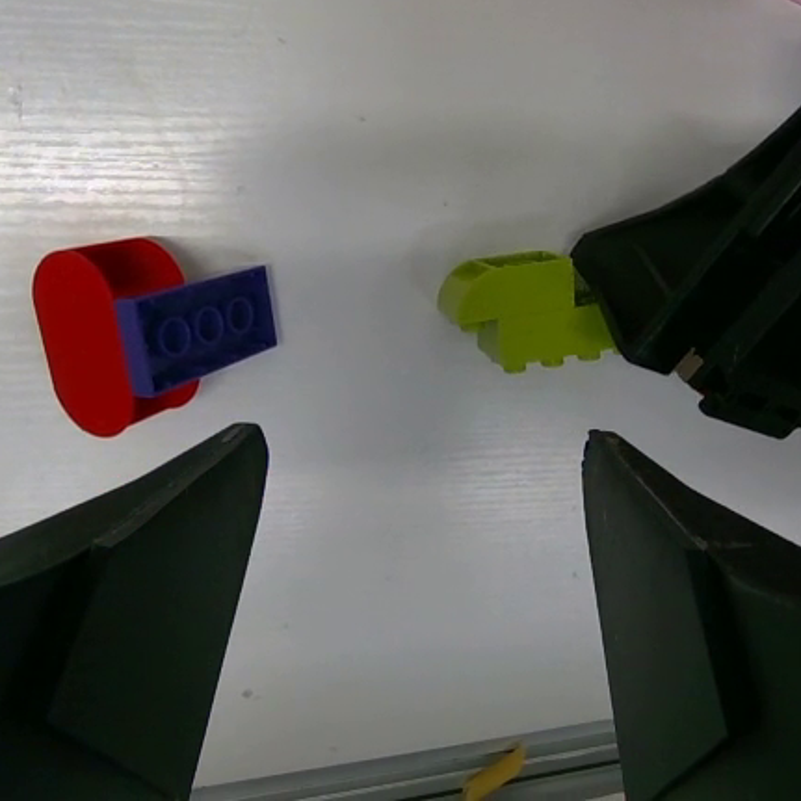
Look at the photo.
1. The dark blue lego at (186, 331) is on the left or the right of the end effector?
left
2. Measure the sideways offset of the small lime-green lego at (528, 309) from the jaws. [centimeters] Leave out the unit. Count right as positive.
3.7
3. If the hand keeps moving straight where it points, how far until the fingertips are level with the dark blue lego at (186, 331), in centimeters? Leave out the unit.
7.8
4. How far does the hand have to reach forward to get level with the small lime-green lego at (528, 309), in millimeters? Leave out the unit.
110
